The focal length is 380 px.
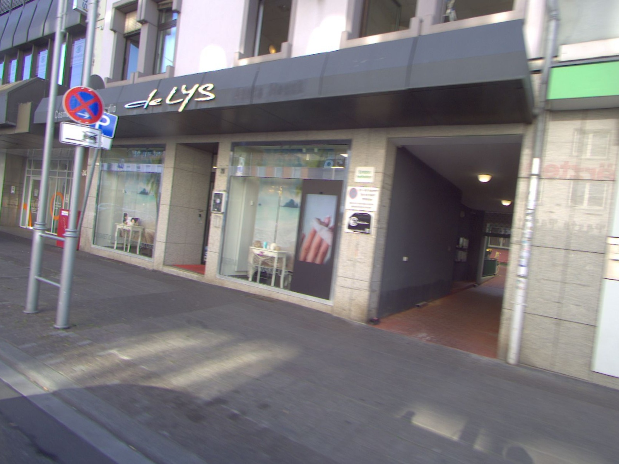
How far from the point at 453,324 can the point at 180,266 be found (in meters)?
6.46

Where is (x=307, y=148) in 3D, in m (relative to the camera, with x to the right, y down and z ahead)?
(-0.04, -1.61, 7.68)

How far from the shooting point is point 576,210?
15.2 feet

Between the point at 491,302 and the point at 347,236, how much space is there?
629cm

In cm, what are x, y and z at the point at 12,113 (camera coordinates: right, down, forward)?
(-799, -306, 1090)

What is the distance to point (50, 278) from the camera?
7631 millimetres

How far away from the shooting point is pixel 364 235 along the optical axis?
20.6 feet

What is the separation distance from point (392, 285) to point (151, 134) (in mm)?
6710

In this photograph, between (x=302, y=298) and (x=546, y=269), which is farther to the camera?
(x=302, y=298)

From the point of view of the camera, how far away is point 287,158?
26.5 feet

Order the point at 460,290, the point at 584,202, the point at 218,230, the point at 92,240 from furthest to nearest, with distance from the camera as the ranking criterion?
1. the point at 460,290
2. the point at 92,240
3. the point at 218,230
4. the point at 584,202

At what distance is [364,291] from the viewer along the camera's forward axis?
623 cm

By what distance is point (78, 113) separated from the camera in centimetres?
461

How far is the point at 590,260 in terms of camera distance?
4524 millimetres

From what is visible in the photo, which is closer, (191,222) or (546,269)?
(546,269)

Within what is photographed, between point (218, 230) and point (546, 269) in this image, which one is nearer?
point (546, 269)

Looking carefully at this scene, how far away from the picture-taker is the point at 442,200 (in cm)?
923

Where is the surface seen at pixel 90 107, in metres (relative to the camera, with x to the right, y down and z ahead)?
(-2.54, -1.40, 4.67)

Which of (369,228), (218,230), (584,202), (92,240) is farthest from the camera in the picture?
(92,240)

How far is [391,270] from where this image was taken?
6.88 m

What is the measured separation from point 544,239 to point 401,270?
288 centimetres

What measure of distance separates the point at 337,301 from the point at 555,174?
371 centimetres

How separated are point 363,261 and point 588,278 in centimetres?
312
